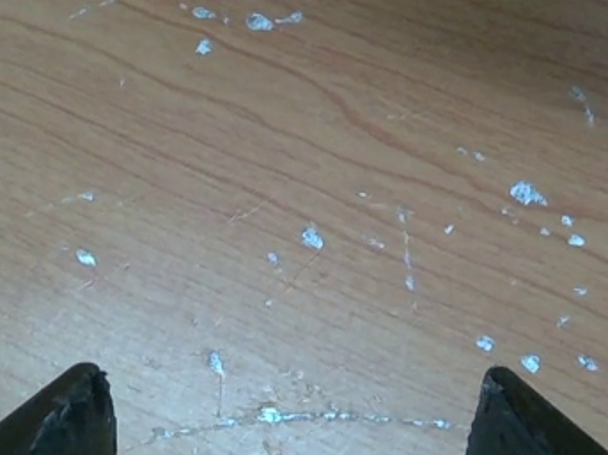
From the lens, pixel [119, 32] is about 0.189 m away.
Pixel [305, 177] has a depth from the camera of 0.186 m.
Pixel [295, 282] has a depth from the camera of 0.192 m.
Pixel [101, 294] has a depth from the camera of 0.205 m.
